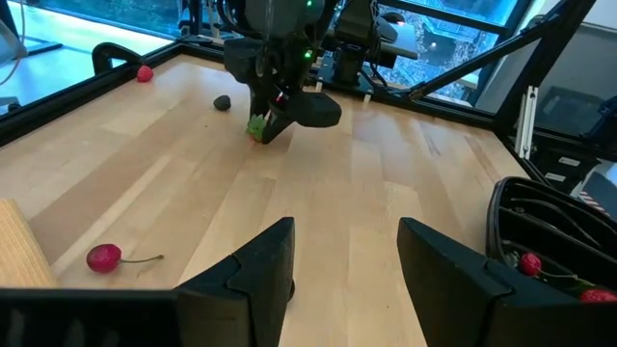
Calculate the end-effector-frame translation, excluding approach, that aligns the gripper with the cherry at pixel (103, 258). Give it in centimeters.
16.7 cm to the left / 8.2 cm down.

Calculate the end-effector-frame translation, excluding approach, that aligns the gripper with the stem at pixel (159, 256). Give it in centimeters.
13.9 cm to the left / 9.9 cm down.

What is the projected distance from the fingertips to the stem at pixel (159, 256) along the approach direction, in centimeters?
Approx. 12.7 cm.

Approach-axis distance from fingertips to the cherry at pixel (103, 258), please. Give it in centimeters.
Approx. 10.0 cm.

